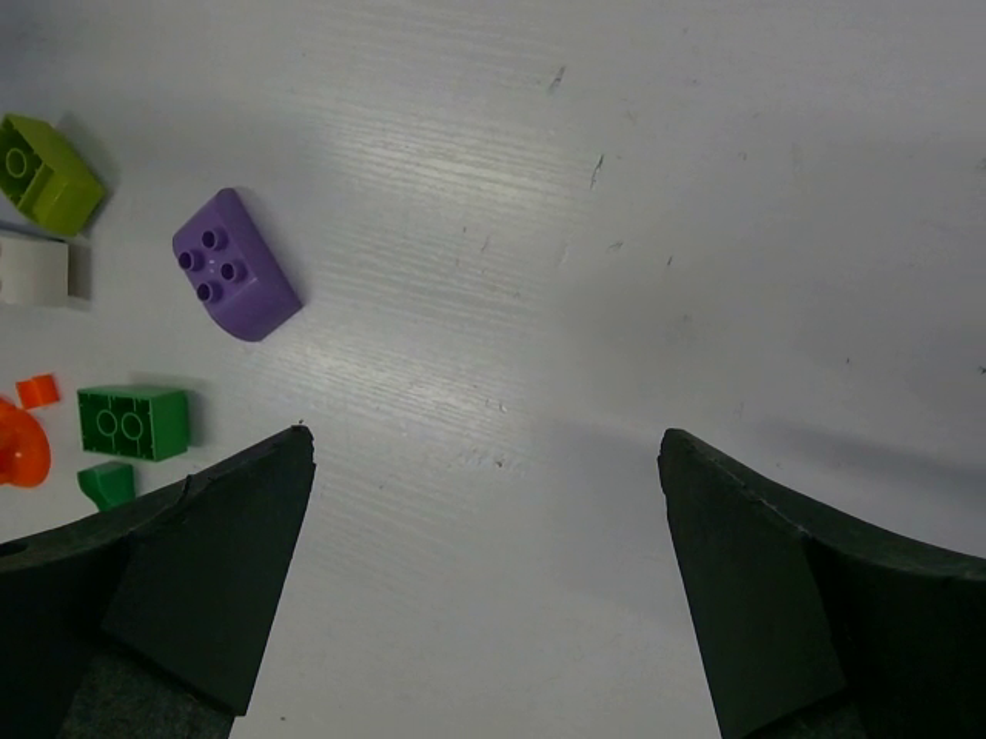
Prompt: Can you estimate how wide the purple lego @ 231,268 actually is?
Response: 0.035 m.

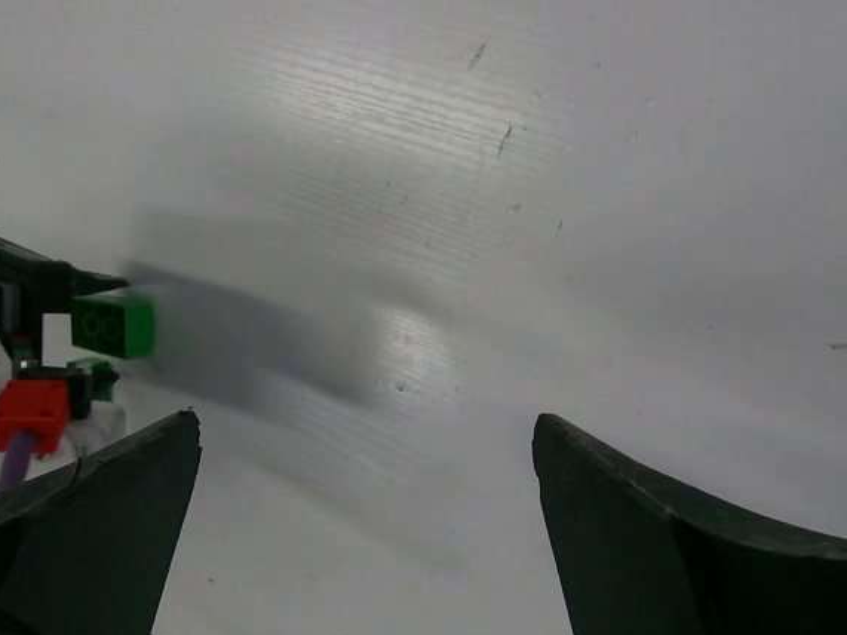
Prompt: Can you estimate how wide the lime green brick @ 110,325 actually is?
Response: 0.035 m.

